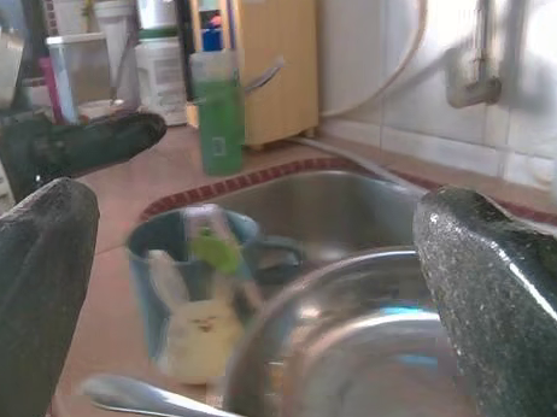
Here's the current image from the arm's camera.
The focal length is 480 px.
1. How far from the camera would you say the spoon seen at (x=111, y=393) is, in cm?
Maybe 20.6 centimetres.
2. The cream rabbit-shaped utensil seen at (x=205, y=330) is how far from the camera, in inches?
Close to 11.2 inches.
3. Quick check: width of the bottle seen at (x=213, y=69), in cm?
It measures about 6.4 centimetres.
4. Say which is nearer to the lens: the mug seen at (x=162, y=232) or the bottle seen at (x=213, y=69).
The closer one is the mug.
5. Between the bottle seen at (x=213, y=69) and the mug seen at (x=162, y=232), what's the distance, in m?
About 0.373 metres.
